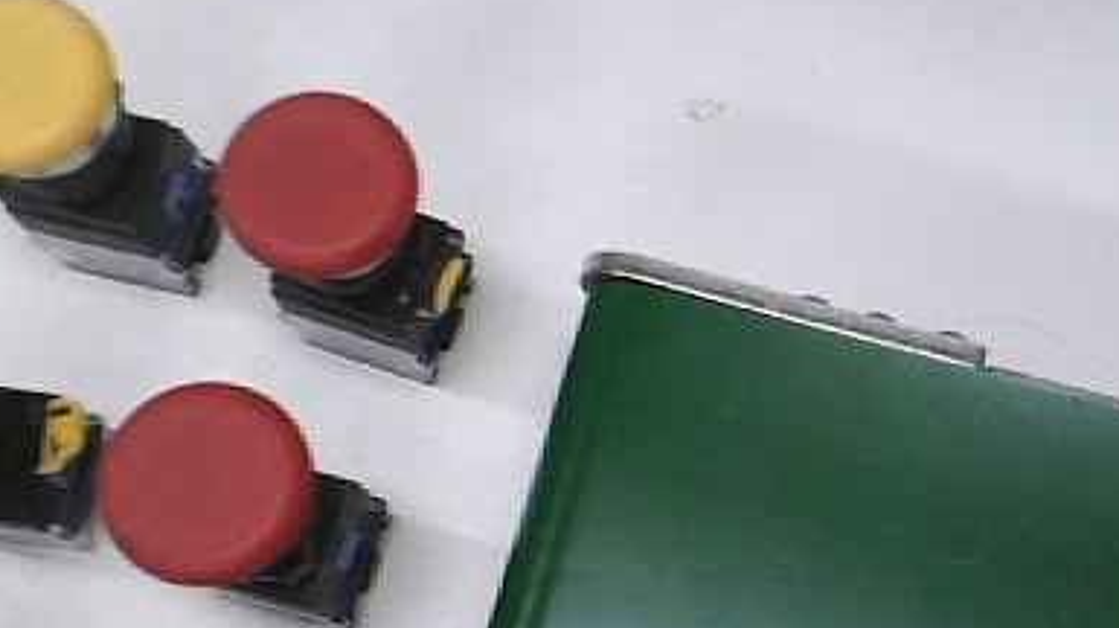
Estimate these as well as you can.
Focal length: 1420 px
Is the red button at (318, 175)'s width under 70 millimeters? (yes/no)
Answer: yes
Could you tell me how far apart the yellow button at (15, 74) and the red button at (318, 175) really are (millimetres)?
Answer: approx. 61 millimeters
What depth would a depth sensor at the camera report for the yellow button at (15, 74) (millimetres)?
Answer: approx. 273 millimeters
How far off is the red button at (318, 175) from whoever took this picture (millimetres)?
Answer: approx. 271 millimeters
